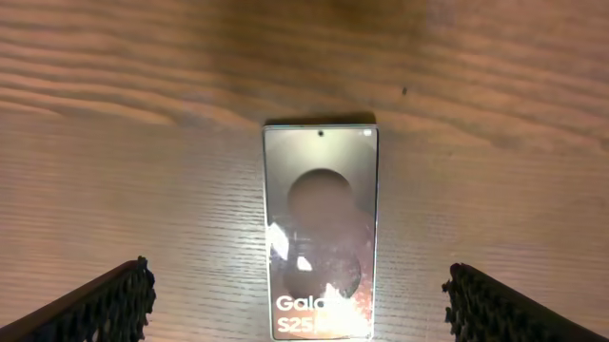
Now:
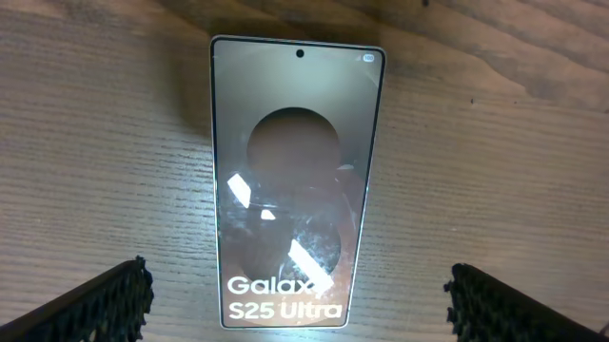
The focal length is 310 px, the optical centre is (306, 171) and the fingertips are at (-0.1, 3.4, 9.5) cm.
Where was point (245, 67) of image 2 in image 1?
[285, 145]
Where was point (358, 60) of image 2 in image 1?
[360, 134]
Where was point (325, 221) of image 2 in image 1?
[347, 250]
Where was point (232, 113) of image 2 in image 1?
[277, 175]
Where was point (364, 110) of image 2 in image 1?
[368, 167]
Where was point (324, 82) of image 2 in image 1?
[338, 150]
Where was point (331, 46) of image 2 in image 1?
[341, 126]
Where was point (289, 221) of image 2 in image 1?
[320, 251]
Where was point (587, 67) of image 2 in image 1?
[536, 124]
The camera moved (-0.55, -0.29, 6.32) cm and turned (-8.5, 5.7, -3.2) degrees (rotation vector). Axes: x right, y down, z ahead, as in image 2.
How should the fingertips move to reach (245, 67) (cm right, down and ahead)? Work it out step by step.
Match in image 1: (285, 145)
Lens distortion: small
Without the rotation = (285, 145) rotated by (8.5, -5.7, 3.2) degrees = (256, 95)
Shift in y = 95 - 67 = 28 px
Pixels from centre = 95 - 171 = -76 px
Depth = (focal length · move down - pixels from centre · move ahead) / shift = (310 · (-0.29) - (-76) · 6.32) / 28 = (-89.9 - (-480.32)) / 28 = 390.42 / 28 = 13.9 cm
Right of the camera = (x - centre x) · depth / focal length = (245 - 306) · 13.9 / 310 = -2.7 cm
Down from the camera = (y - centre y) · depth / focal length = (67 - 171) · 13.9 / 310 = -4.7 cm
From the fingertips = (right, down, depth) - fingertips = (-2.7, -4.7, 13.9) - (-0.1, 3.4, 9.5) = (-2.6, -8.1, 4.4) cm
Between the fingers? no
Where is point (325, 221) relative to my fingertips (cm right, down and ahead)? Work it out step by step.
Match in image 1: (347, 250)
Lens distortion: small
Without the rotation = (347, 250) rotated by (8.5, -5.7, 3.2) degrees = (312, 203)
Shift in y = 203 - 221 = -18 px
Pixels from centre = 203 - 171 = 32 px
Depth = (focal length · move down - pixels from centre · move ahead) / shift = (310 · (-0.29) - 32 · 6.32) / (-18) = (-89.9 - 202.24) / (-18) = -292.14 / (-18) = 16.2 cm
Right of the camera = (x - centre x) · depth / focal length = (325 - 306) · 16.2 / 310 = 1.0 cm
Down from the camera = (y - centre y) · depth / focal length = (221 - 171) · 16.2 / 310 = 2.6 cm
From the fingertips = (right, down, depth) - fingertips = (1.0, 2.6, 16.2) - (-0.1, 3.4, 9.5) = (1.1, -0.8, 6.7) cm
Between the fingers? no
